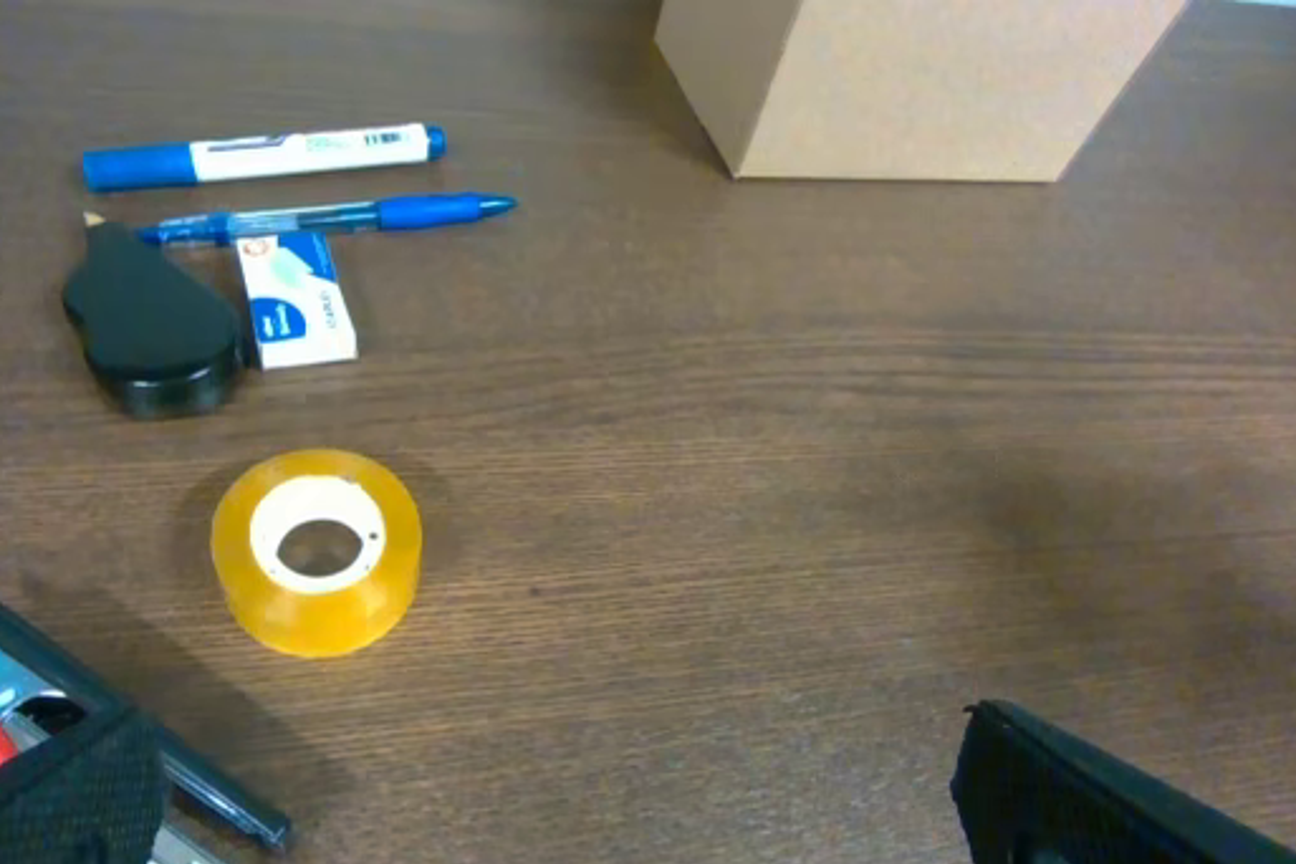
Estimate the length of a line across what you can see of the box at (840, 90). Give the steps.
Actual size ≈ 20.8 cm
Endpoints: (685, 90), (1117, 90)
Size in pixels = 1117 - 685 = 432 px
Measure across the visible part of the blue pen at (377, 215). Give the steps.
Actual size ≈ 14.0 cm
Endpoints: (140, 234), (515, 205)
Size in pixels = √((515 - 140)² + (234 - 205)²) = 376 px
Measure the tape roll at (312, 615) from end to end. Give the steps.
Actual size ≈ 5.3 cm
Endpoints: (213, 553), (420, 553)
Size in pixels = 420 - 213 = 207 px
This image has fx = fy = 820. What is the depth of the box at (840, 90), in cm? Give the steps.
Depth = focal length · actual size / size in pixels = 820 · 20.8 / 432 = 39.5 cm
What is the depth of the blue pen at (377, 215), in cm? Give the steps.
Depth = focal length · actual size / size in pixels = 820 · 14.0 / 376 = 30.5 cm
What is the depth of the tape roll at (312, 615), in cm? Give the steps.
Depth = focal length · actual size / size in pixels = 820 · 5.3 / 207 = 21.0 cm
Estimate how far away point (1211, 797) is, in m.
0.235
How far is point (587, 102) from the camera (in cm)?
40.8
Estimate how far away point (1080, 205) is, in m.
0.429
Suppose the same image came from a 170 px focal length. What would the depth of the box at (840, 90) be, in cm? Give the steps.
Depth = focal length · actual size / size in pixels = 170 · 20.8 / 432 = 8.2 cm
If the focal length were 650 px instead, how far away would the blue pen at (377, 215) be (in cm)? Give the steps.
Depth = focal length · actual size / size in pixels = 650 · 14.0 / 376 = 24.2 cm
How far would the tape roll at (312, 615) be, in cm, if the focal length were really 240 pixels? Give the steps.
Depth = focal length · actual size / size in pixels = 240 · 5.3 / 207 = 6.1 cm
